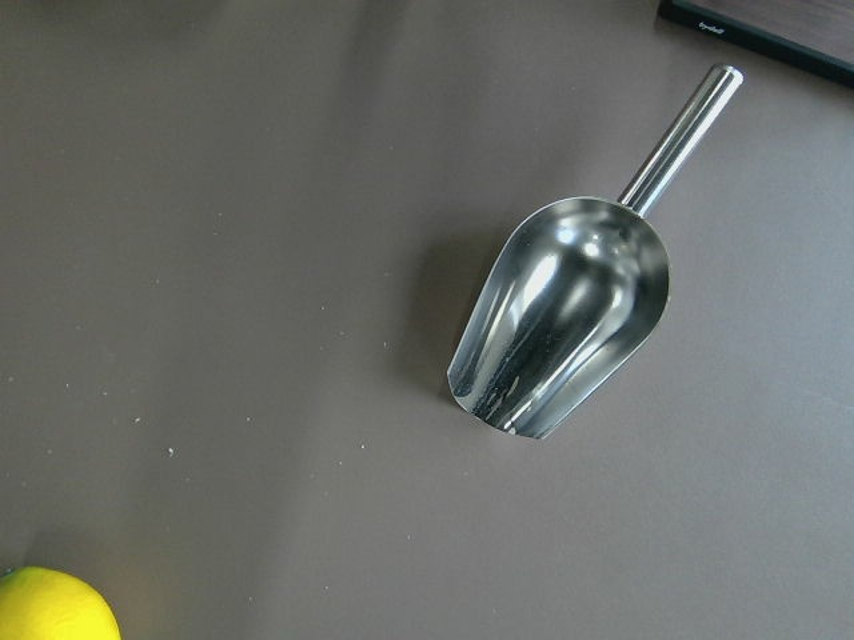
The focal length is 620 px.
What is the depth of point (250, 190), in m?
0.37
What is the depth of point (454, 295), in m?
0.38
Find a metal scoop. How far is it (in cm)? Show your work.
Pixel: (574, 296)
Edges: (562, 200), (665, 303)
Size in the image = √((665 − 562)² + (303 − 200)²) = 146 px
Physical size ≈ 8.1 cm
Depth = focal length × physical size / size in the image = 620 × 8.1 / 146 = 34.4 cm
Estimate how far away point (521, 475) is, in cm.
37.7
